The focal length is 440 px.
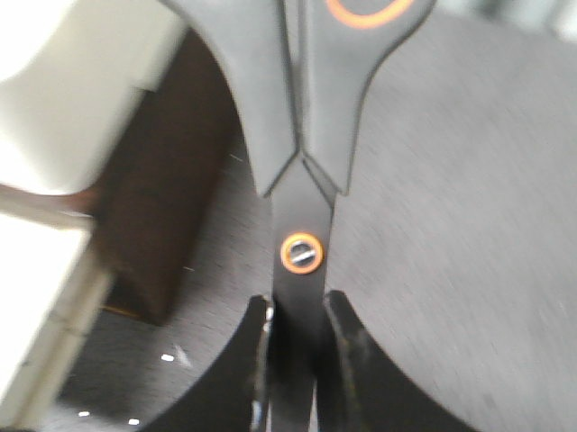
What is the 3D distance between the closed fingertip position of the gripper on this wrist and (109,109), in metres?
0.15

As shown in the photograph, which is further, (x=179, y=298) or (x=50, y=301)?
(x=179, y=298)

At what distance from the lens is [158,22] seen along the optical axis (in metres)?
0.23

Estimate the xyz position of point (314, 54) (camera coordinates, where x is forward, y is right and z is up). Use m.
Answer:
(0.097, 0.005, 0.033)

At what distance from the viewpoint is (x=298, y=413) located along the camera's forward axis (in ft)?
0.36

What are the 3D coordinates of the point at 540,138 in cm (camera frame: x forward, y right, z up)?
(55.0, 30.7, 8.5)

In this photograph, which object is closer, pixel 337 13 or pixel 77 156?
pixel 337 13

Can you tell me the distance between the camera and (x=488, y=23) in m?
0.65

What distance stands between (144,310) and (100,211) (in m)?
0.16

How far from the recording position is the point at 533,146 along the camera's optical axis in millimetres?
543

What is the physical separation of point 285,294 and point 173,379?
1.006ft

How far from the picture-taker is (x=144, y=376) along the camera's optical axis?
373 millimetres

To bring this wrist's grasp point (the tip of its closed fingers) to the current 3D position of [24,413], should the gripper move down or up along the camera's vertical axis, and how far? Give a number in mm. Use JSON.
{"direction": "down", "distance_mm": 75}

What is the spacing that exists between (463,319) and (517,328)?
0.05 meters

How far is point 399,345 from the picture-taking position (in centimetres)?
40.6

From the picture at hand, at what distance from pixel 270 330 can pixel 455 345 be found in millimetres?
368

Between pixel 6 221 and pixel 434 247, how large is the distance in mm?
375

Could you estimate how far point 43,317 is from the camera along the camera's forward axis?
22.6cm

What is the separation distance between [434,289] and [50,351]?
0.34 m

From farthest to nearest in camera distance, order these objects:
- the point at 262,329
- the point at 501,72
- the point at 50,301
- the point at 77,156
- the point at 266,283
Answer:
the point at 501,72
the point at 266,283
the point at 50,301
the point at 77,156
the point at 262,329

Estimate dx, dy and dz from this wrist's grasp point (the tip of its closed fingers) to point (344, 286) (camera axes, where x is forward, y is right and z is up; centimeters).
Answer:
(31.3, 5.1, -4.6)

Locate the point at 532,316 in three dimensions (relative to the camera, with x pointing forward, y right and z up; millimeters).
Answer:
(430, 232, -106)

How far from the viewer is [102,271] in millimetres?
266

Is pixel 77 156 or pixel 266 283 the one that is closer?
pixel 77 156

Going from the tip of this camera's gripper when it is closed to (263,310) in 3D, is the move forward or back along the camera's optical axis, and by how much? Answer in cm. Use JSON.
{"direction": "back", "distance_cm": 1.7}

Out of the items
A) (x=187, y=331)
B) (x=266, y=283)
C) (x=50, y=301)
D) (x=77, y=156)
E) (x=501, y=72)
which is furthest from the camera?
(x=501, y=72)

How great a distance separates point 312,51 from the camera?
9.7 centimetres
